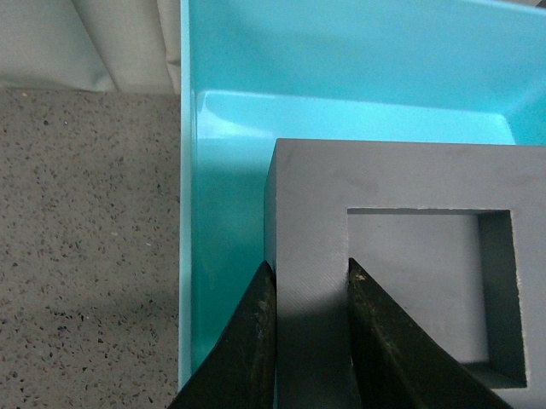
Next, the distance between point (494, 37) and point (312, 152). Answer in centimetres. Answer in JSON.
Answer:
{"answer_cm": 22.7}
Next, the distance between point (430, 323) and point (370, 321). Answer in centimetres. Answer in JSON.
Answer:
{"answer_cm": 3.6}
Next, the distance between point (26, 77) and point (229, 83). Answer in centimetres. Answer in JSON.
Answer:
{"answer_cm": 13.1}
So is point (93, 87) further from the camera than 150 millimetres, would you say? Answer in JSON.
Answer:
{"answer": true}
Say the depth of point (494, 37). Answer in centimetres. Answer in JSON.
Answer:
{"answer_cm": 23.7}
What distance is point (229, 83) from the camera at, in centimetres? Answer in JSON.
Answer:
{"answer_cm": 25.4}
